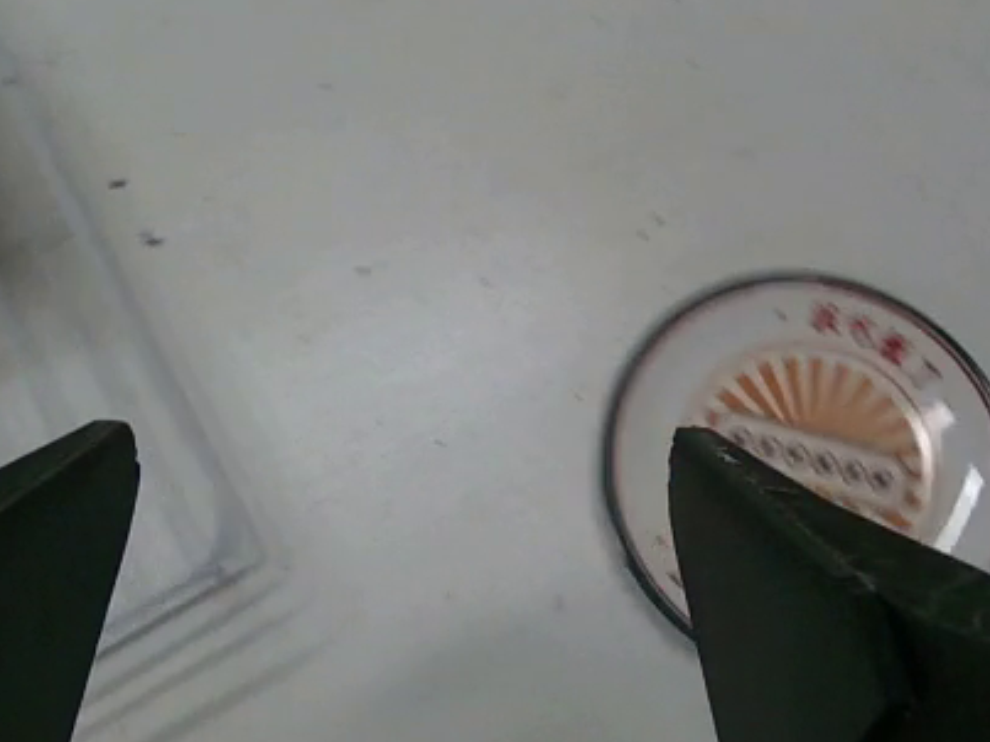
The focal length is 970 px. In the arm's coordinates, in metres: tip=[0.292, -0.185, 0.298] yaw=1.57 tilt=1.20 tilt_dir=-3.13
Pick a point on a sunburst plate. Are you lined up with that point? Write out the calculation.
Sunburst plate: pixel (814, 453)
Spot straight below the gripper: (453, 583)
Offset right in the image ≈ 0.161 m
Offset up in the image ≈ 0.054 m
Image right, in the arm's axes = (cos(yaw), sin(yaw)) = (cos(1.57), sin(1.57)) = (0.001, 1.000)
Image up, in the arm's axes = (-sin(yaw), cos(yaw)) = (-1.000, 0.001)
Move = offset right × image right + offset up × image up = 0.161 × (0.001, 1.000) + 0.054 × (-1.000, 0.001) = (-0.054, 0.161) m
Target = tip + move = (0.292, -0.185) + (-0.054, 0.161) = (0.238, -0.024) m
Distance to move = √((-0.054)² + 0.161²) = 0.170 m
Lined up (within 0.02 m)? 0.170 ≥ 0.02, so no
